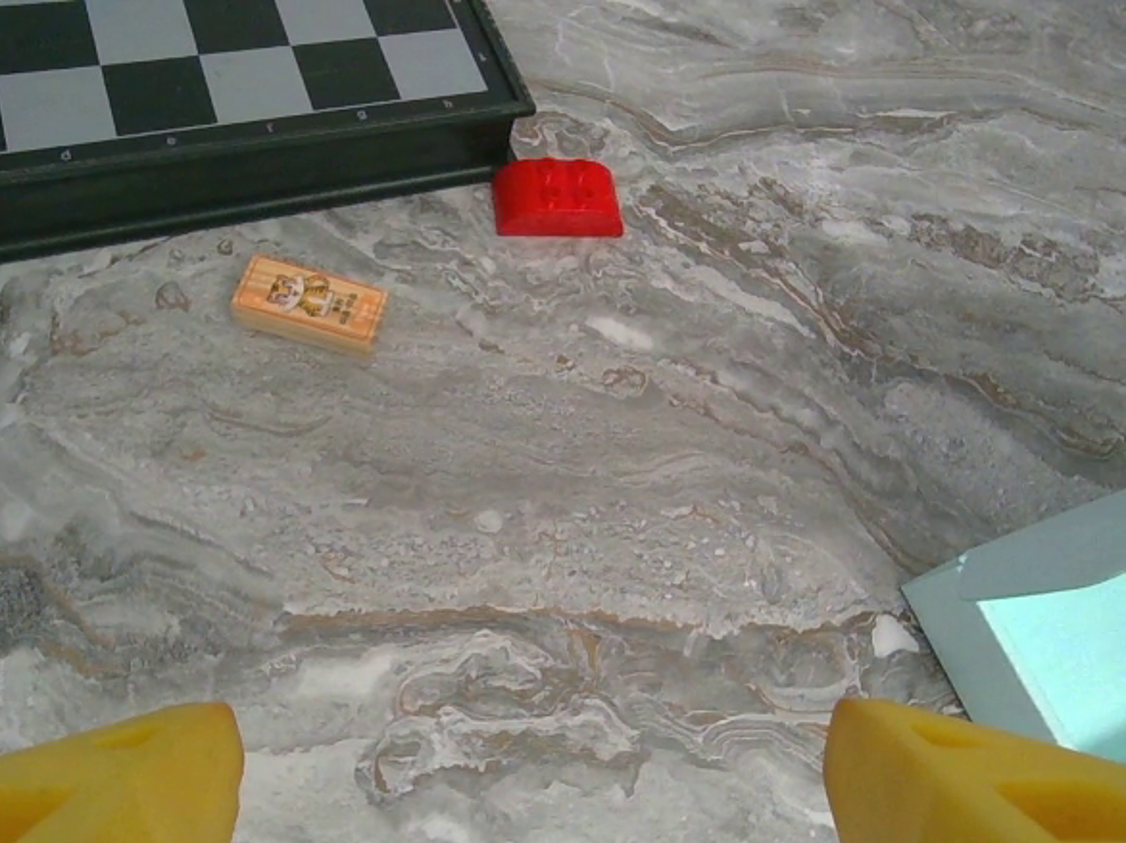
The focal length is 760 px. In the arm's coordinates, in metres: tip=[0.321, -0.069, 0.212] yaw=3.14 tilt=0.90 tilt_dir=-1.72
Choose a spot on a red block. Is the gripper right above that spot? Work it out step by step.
Red block: pixel (558, 198)
Going straight down, the gripper lands at: (434, 792)
Gap right in the image ≈ 0.046 m
Gap up in the image ≈ 0.259 m
Image right, in the arm's axes = (cos(yaw), sin(yaw)) = (cos(3.14), sin(3.14)) = (-1.000, 0.002)
Image up, in the arm's axes = (-sin(yaw), cos(yaw)) = (-0.002, -1.000)
Move = gap right · image right + gap up · image up = 0.046 · (-1.000, 0.002) + 0.259 · (-0.002, -1.000) = (-0.047, -0.259) m
Goal = tip + move = (0.321, -0.069) + (-0.047, -0.259) = (0.274, -0.328) m
Length of the move = √((-0.047)² + (-0.259)²) = 0.263 m
Lined up (within 0.02 m)? 0.263 ≥ 0.02, so no
